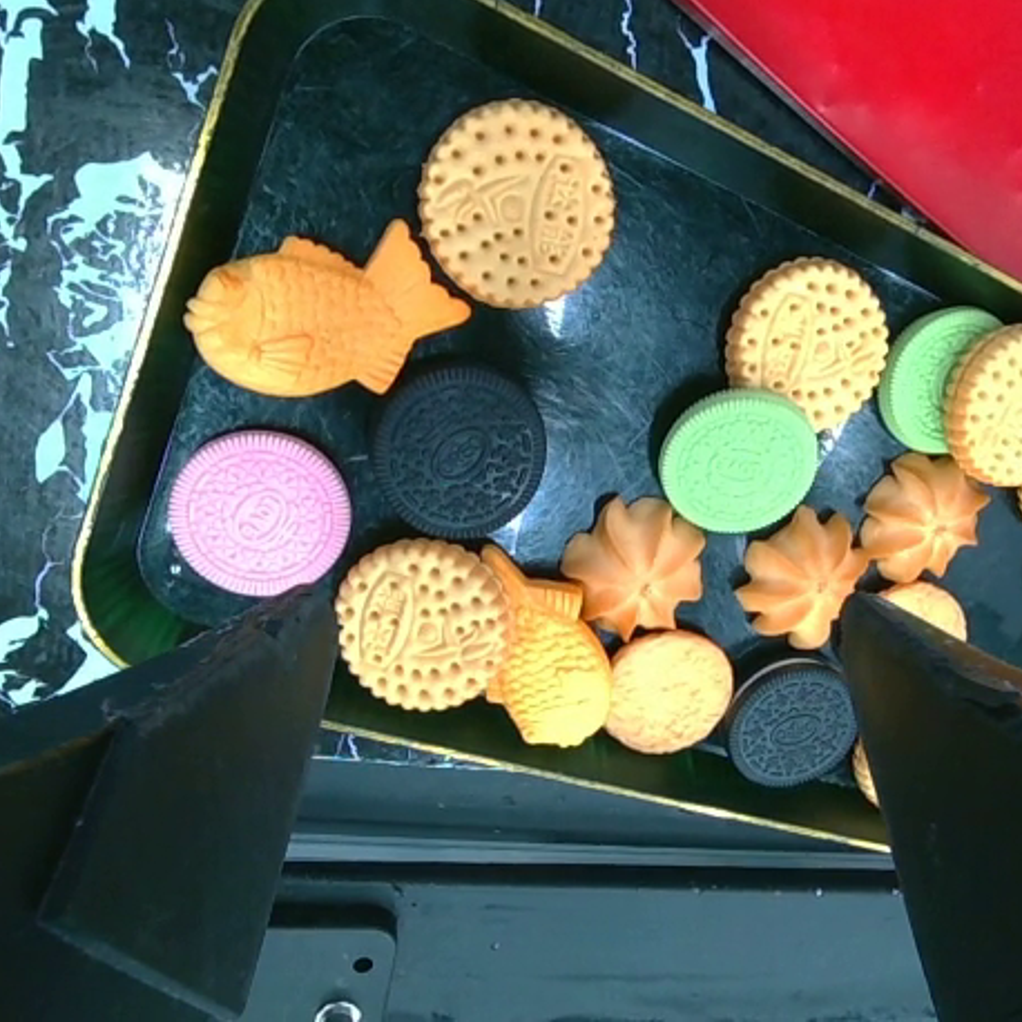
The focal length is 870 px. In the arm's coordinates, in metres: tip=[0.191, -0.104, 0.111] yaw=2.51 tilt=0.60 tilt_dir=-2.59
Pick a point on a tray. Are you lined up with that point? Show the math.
Tray: pixel (360, 52)
Going straight down, the gripper lands at: (515, 472)
Error right in the image ≈ -0.032 m
Error up in the image ≈ 0.100 m
Image right, in the arm's axes = (cos(yaw), sin(yaw)) = (cos(2.51), sin(2.51)) = (-0.807, 0.590)
Image up, in the arm's axes = (-sin(yaw), cos(yaw)) = (-0.590, -0.807)
Move = error right × image right + error up × image up = -0.032 × (-0.807, 0.590) + 0.100 × (-0.590, -0.807) = (-0.033, -0.100) m
New position = tip + move = (0.191, -0.104) + (-0.033, -0.100) = (0.158, -0.204) m
Distance to move = √((-0.033)² + (-0.100)²) = 0.105 m
Lined up (within 0.02 m)? 0.105 ≥ 0.02, so no
